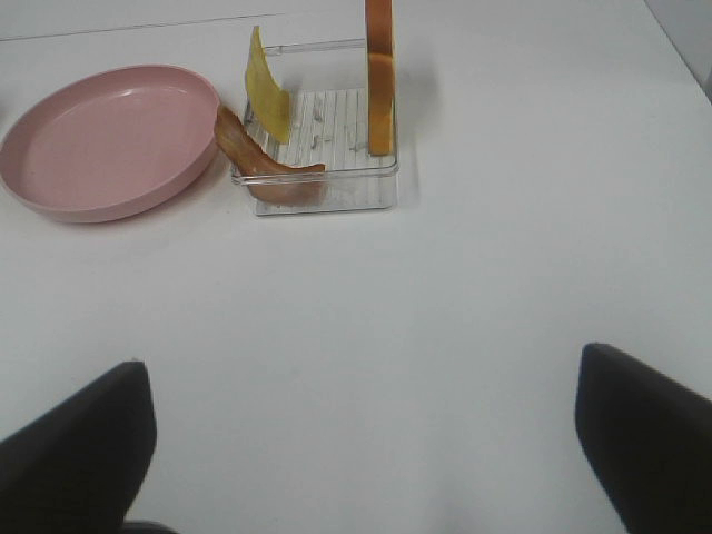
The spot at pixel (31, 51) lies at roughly 0.686 m from the camera.
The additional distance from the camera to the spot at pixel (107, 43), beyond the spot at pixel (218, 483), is 0.343 m.
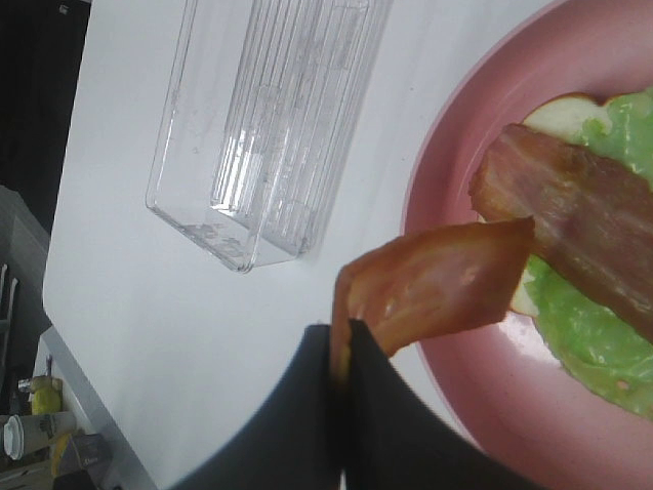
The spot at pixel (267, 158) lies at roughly 0.363 m from the camera.
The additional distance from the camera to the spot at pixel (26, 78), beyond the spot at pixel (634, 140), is 0.752 m.
